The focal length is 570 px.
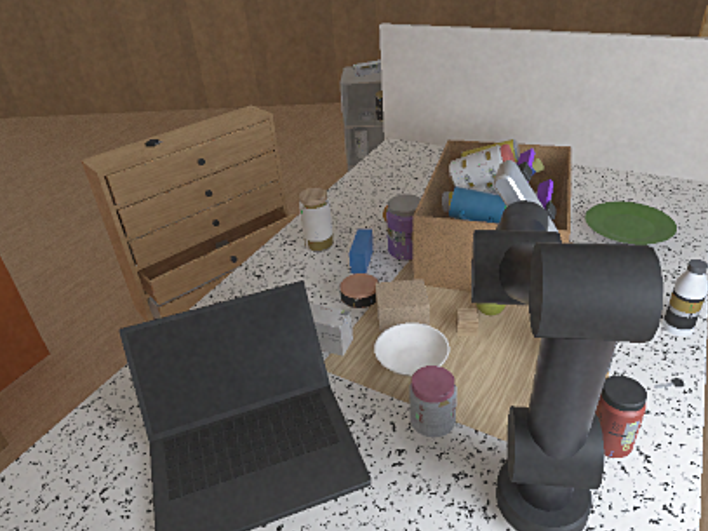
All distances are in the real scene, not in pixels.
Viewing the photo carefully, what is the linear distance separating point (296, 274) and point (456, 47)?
0.857 meters

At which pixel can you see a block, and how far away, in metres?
[360,251], 1.256 metres

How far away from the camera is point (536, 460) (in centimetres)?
69.0

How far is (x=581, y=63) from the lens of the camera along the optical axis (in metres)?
1.507

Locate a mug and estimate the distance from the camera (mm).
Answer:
[475, 206], 1171 mm

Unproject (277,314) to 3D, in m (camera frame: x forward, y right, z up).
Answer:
(0.973, -0.132, -0.083)

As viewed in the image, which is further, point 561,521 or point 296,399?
point 296,399

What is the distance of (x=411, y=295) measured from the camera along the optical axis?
1113 mm

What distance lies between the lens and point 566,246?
1.784ft

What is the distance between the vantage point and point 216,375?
37.28 inches

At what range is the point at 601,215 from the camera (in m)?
1.400

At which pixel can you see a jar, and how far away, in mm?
(400, 225), 1253 mm

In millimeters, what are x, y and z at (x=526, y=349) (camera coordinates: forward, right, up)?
(1049, 319, -155)

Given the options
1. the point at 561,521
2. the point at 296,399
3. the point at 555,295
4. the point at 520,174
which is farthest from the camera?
the point at 296,399

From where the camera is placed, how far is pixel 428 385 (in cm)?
86.6

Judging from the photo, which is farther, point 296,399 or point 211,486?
point 296,399

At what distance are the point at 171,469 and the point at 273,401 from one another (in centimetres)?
19.1

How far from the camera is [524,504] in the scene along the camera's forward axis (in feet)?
2.502

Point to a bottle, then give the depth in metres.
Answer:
(686, 300), 1.006 metres

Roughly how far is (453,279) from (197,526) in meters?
0.675

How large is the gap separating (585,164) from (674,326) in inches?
28.84
